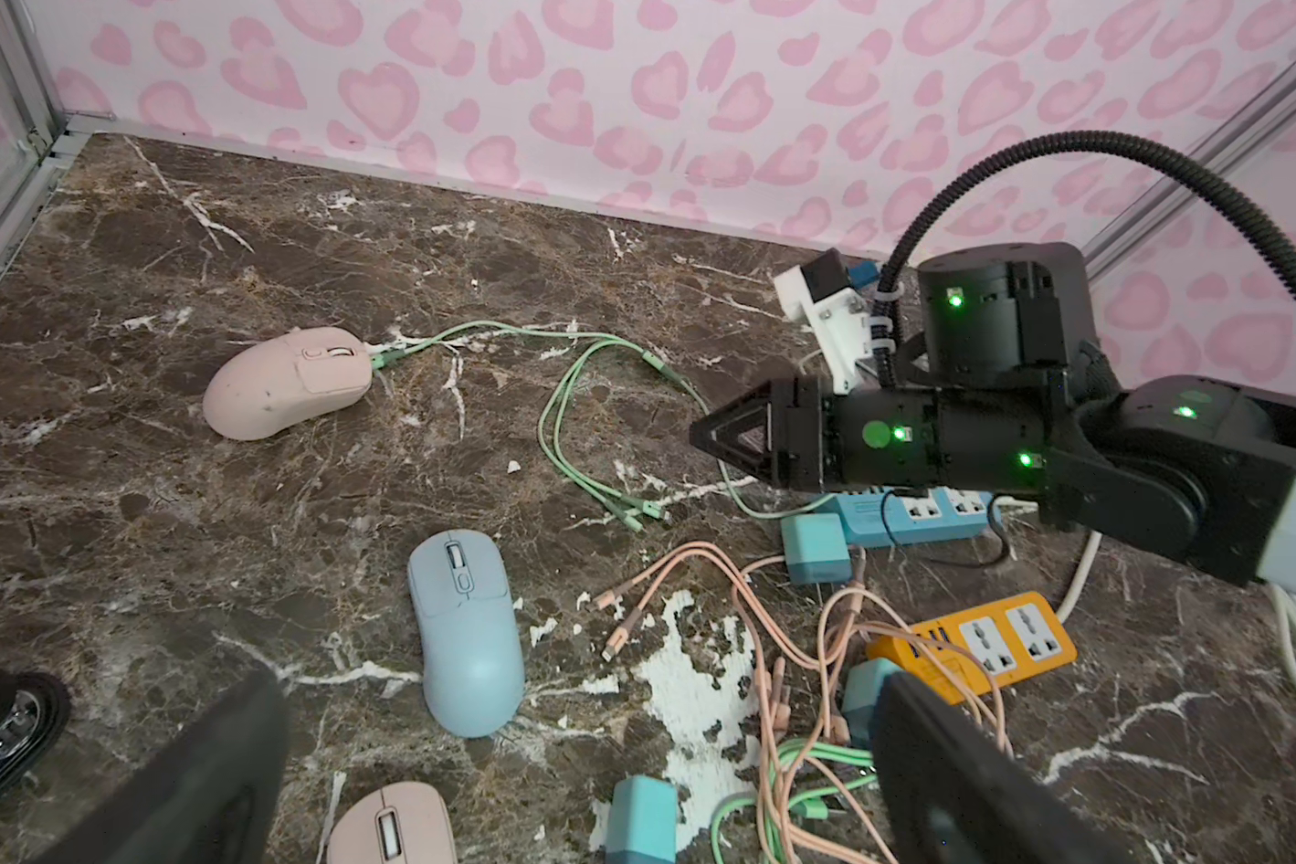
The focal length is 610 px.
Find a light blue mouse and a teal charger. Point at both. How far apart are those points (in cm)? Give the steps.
Light blue mouse: at (474, 666), depth ≈ 34.4 cm
Teal charger: at (644, 799), depth ≈ 32.2 cm
Gap in the image plane ≈ 10.8 cm
Depth gap = 34.4 − 32.2 = 2.2 cm
Total distance = √(gap in the image plane² + depth gap²) = √(10.8² + 2.2²) = 11.0 cm
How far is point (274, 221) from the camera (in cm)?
53.3
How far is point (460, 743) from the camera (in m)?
0.350
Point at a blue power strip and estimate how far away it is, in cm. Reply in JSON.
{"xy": [937, 518], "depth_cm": 49.8}
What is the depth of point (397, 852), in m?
0.291
